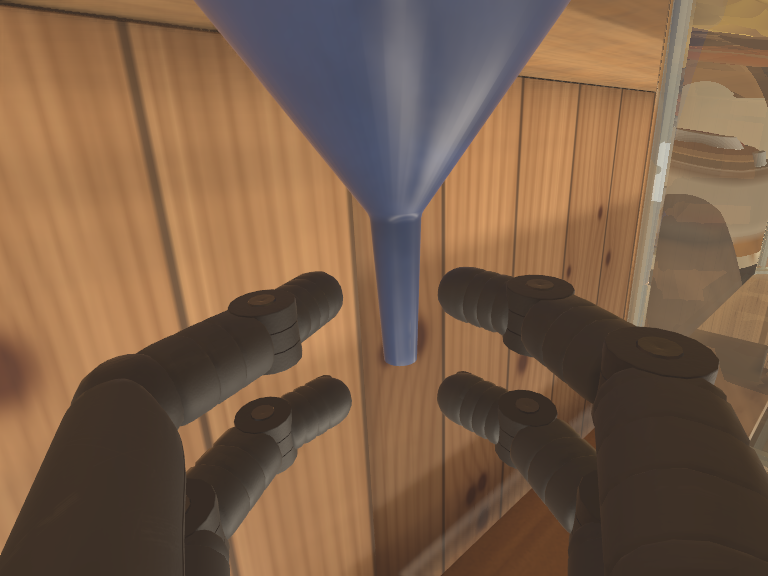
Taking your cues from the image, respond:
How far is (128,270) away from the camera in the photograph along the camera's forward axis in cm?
18.1

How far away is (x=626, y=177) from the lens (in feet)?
1.787

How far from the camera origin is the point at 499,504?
1.651 feet

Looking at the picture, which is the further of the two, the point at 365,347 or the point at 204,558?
the point at 365,347

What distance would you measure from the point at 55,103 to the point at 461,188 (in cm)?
25.9

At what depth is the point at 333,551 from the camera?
0.303m

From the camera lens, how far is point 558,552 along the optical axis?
42.3 cm

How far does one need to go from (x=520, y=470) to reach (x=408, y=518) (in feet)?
1.048

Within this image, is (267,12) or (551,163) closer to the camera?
(267,12)

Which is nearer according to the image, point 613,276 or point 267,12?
point 267,12

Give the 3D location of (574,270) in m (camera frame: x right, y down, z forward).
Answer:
(0.224, -0.021, 0.503)

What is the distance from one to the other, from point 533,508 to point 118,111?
516 millimetres

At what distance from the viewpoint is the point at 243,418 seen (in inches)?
4.76

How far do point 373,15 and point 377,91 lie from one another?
16 mm

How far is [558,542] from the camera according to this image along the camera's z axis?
43.3 centimetres

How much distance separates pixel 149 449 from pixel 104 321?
0.146 m

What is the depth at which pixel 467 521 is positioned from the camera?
1.513 feet

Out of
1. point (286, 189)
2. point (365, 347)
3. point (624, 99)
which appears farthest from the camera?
point (624, 99)

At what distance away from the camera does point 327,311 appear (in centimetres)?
11.8

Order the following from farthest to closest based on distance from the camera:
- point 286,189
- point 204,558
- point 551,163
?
point 551,163
point 286,189
point 204,558

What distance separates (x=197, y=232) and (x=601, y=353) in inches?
6.93

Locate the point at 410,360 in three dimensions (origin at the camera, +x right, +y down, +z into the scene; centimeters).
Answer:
(0.9, 2.6, 15.1)

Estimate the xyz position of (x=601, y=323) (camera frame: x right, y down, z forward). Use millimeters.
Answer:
(44, 7, 86)
